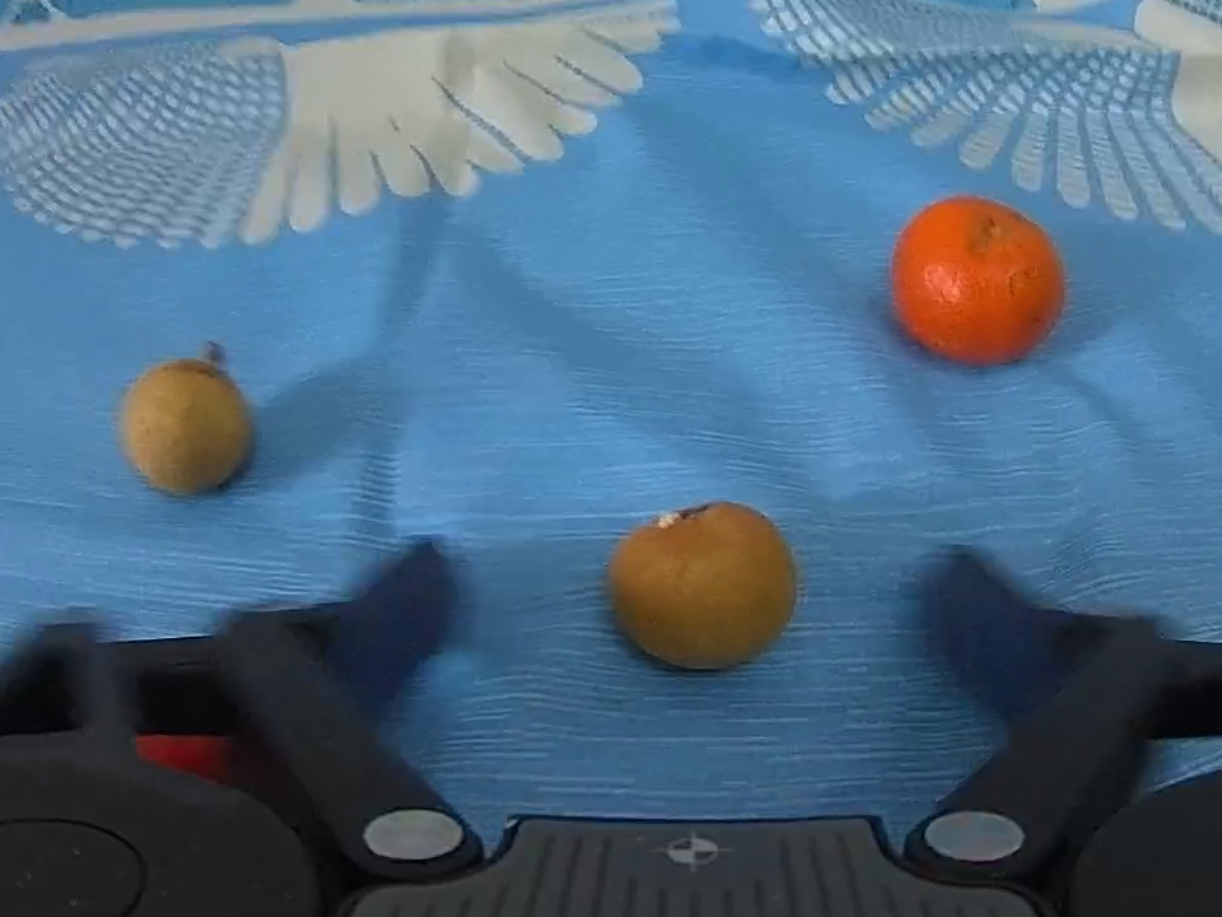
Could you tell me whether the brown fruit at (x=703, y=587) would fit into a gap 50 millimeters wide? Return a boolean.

true

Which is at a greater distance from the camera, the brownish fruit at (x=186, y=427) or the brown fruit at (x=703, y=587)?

the brownish fruit

